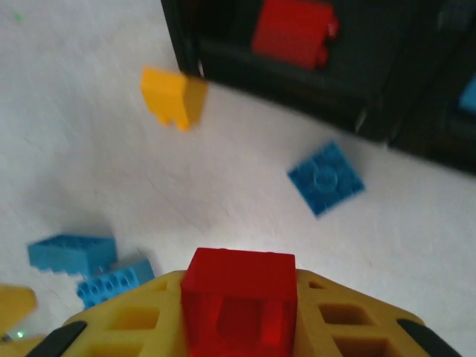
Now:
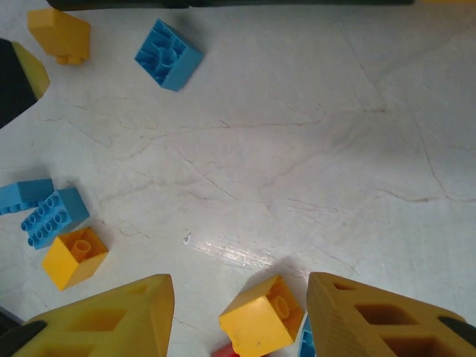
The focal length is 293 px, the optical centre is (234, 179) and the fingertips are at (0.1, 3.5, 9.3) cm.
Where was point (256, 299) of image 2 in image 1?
out of view
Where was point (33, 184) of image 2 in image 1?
[99, 250]
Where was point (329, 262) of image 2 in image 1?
out of view
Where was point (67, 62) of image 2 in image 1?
[168, 123]
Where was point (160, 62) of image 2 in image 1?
[314, 180]
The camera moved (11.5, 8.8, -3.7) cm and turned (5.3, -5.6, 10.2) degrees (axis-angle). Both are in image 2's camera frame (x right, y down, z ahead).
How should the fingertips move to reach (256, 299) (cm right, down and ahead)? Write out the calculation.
Match in image 1: out of view, so can't triangulate
Estimated depth: about 17.2 cm
Right of the camera = (x - centre x) * depth / focal length = (256 - 234) * 17.2 / 293 = 1.3 cm
Down from the camera = (y - centre y) * depth / focal length = (299 - 179) * 17.2 / 293 = 7.0 cm
Offset = (right, down, depth) - fingertips = (1.3, 7.0, 17.2) - (0.1, 3.5, 9.3) = (1.2, 3.5, 7.9) cm
If I closed now, would that point be between the fingertips? no
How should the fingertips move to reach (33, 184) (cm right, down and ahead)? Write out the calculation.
Match in image 1: (99, 250)
Lens distortion: small
Corrected for the turn = (99, 250) rotated by (-5.3, 5.6, -10.2) degrees = (145, 296)
Disparity in x = 145 - 33 = 112 px
Pixels from centre = 145 - 234 = -89 px
Depth = (focal length * move right - pixels from centre * move ahead) / disparity = (293 * 11.5 - (-89) * (-3.7)) / 112 = (3369.5 - 329.3) / 112 = 3040.2 / 112 = 27.1 cm
Right of the camera: about -18.8 cm
Down from the camera: about 0.5 cm
Offset = (right, down, depth) - fingertips = (-18.8, 0.5, 27.1) - (0.1, 3.5, 9.3) = (-18.9, -3.0, 17.8) cm
If I closed now, would that point be between the fingertips? no
